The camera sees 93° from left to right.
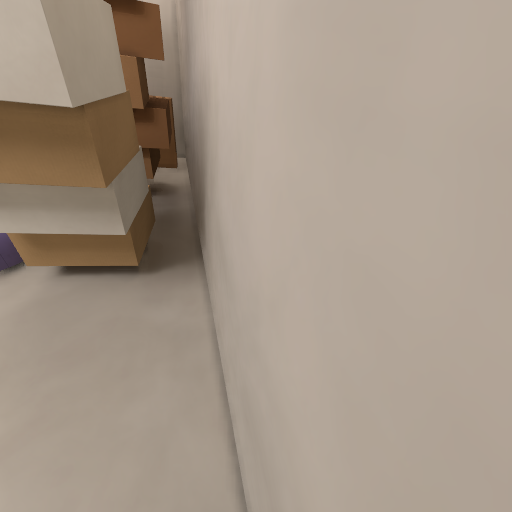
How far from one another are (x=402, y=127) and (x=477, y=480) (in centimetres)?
14.0

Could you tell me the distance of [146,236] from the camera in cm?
124.5

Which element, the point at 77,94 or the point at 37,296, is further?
the point at 37,296

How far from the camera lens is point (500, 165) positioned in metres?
0.074

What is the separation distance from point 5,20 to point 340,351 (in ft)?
2.535

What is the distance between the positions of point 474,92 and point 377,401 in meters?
0.145

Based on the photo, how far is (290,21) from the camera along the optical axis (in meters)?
0.192

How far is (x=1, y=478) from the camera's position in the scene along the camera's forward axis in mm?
600

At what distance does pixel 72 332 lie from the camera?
927 millimetres

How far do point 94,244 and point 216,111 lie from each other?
80.2 cm

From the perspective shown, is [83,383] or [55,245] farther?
[55,245]

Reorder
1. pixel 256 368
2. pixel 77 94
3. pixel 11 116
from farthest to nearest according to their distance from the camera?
pixel 11 116 > pixel 77 94 > pixel 256 368

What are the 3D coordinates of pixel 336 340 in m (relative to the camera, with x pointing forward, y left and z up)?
(0.167, -0.056, -0.059)

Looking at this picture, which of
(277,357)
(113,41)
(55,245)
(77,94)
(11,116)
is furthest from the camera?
(55,245)

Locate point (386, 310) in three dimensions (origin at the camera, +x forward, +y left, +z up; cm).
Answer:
(12.3, -6.6, -2.8)

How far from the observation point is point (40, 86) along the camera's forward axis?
0.507 metres

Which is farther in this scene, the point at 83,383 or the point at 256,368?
the point at 83,383

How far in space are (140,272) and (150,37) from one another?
123.5 centimetres

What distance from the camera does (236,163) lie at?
407 mm

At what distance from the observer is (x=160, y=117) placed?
1415 millimetres

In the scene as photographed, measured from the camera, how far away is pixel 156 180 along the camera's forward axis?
2.162 metres

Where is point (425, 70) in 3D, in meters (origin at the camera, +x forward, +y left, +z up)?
(0.094, -0.066, 0.072)

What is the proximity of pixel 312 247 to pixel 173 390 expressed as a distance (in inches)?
32.60
